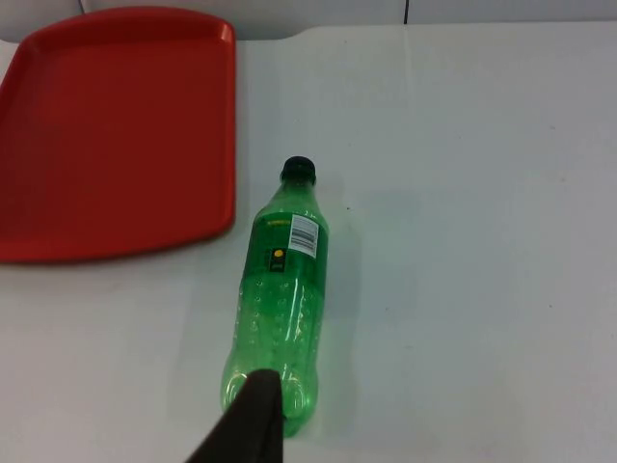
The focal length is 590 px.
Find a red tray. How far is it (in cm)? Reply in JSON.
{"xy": [119, 96], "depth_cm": 64.5}
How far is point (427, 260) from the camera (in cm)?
49.0
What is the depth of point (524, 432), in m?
0.40
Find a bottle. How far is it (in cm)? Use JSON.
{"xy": [283, 279], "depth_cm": 41.0}
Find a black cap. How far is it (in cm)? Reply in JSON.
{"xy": [299, 168], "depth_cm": 50.8}
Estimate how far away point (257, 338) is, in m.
0.38
